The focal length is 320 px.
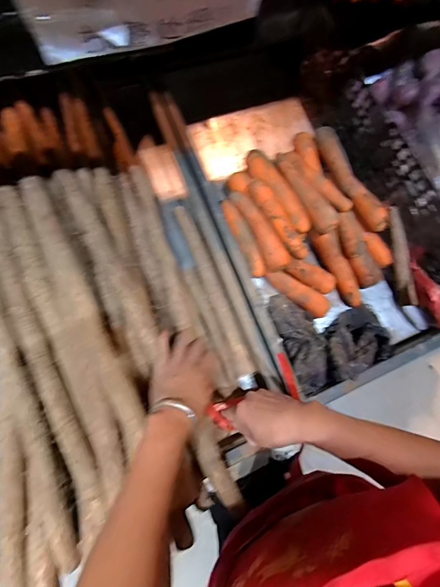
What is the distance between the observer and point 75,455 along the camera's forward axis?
0.466 metres

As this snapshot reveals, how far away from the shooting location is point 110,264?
0.496 m

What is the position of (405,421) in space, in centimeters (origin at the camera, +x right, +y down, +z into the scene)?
(76.1, 51.7, 129.4)

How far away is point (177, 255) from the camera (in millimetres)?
651

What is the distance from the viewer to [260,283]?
65.5cm

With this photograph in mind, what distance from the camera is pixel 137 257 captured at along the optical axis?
596 mm

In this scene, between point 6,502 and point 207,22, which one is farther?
point 6,502

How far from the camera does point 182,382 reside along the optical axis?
0.431 m

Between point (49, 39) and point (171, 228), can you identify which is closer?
point (49, 39)

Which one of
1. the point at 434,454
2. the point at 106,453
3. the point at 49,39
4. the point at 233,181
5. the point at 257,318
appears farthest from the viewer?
the point at 233,181

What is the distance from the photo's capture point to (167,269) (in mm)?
586

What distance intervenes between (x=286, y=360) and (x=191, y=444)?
188 mm

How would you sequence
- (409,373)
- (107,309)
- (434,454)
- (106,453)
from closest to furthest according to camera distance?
(434,454)
(106,453)
(107,309)
(409,373)

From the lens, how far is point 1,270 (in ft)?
1.697

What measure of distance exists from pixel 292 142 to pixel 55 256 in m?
0.555

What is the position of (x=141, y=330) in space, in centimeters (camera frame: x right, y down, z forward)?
(-11.1, 5.1, 48.2)

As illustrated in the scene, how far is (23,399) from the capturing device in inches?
18.99

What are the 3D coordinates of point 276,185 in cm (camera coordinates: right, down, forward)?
(11.3, -21.5, 60.5)

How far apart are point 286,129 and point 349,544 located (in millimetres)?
746

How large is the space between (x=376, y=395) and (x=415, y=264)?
36.28 inches

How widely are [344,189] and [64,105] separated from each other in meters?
0.583

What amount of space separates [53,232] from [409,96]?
67.6 cm

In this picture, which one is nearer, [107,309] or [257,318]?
[107,309]
